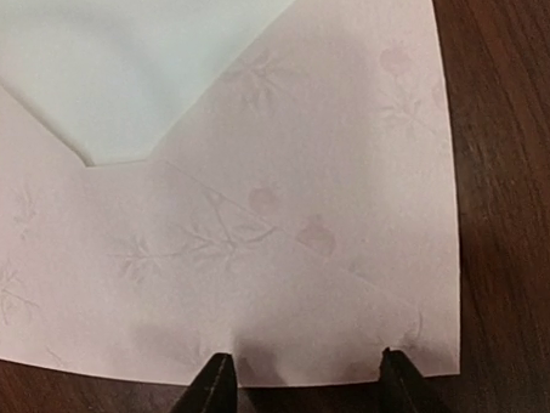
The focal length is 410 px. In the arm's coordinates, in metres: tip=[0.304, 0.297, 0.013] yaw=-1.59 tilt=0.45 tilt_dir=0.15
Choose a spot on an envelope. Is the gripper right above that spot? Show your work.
Envelope: pixel (268, 222)
Where the gripper would land: (308, 367)
Offset right in the image ≈ -0.009 m
Offset up in the image ≈ 0.039 m
Image right, in the arm's axes = (cos(yaw), sin(yaw)) = (cos(-1.59), sin(-1.59)) = (-0.019, -1.000)
Image up, in the arm's axes = (-sin(yaw), cos(yaw)) = (1.000, -0.019)
Move = offset right × image right + offset up × image up = -0.009 × (-0.019, -1.000) + 0.039 × (1.000, -0.019) = (0.039, 0.008) m
Target = tip + move = (0.304, 0.297) + (0.039, 0.008) = (0.343, 0.305) m
Distance to move = √(0.039² + 0.008²) = 0.040 m
Lined up (within 0.02 m)? 0.040 ≥ 0.02, so no
